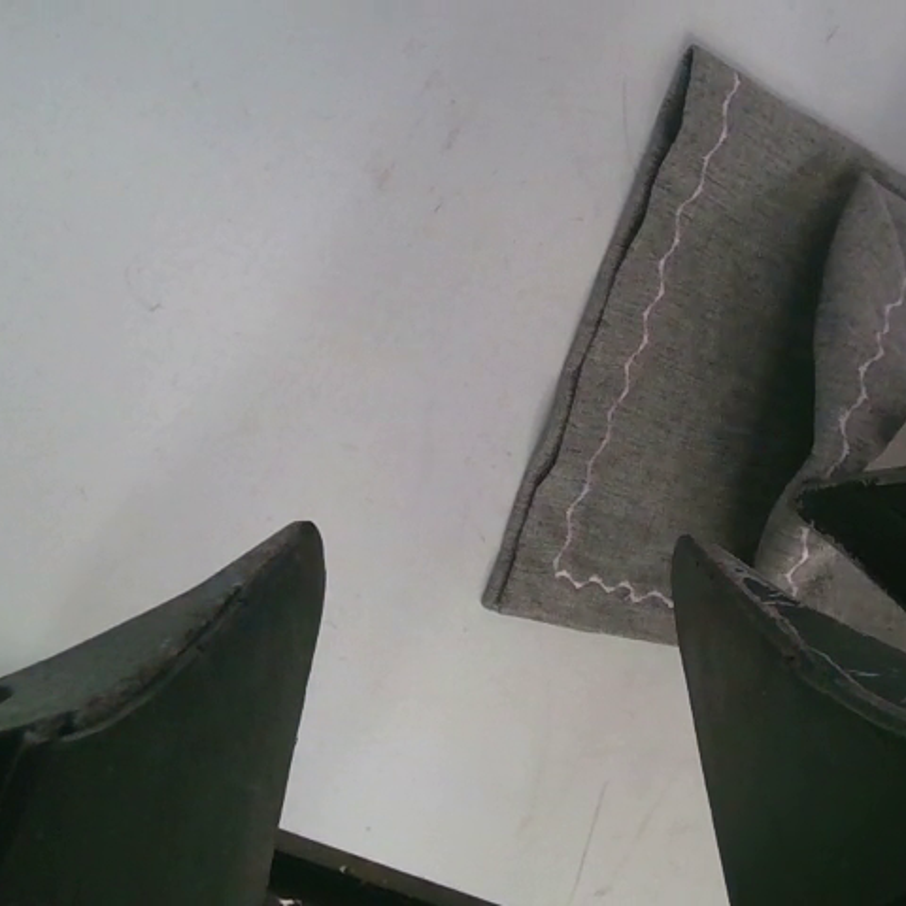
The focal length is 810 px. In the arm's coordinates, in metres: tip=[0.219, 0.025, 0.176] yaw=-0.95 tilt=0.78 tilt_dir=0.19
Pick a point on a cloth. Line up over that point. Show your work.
Cloth: at (784, 250)
Going straight down, the gripper lands at: (324, 428)
Error right in the image ≈ 0.210 m
Error up in the image ≈ 0.069 m
Image right, in the arm's axes = (cos(yaw), sin(yaw)) = (cos(-0.95), sin(-0.95)) = (0.582, -0.813)
Image up, in the arm's axes = (-sin(yaw), cos(yaw)) = (0.813, 0.582)
Move = error right × image right + error up × image up = 0.210 × (0.582, -0.813) + 0.069 × (0.813, 0.582) = (0.178, -0.131) m
Target = tip + move = (0.219, 0.025) + (0.178, -0.131) = (0.397, -0.106) m
Length of the move = √(0.178² + (-0.131)²) = 0.221 m
Already lined up (within 0.02 m)? 0.221 ≥ 0.02, so no
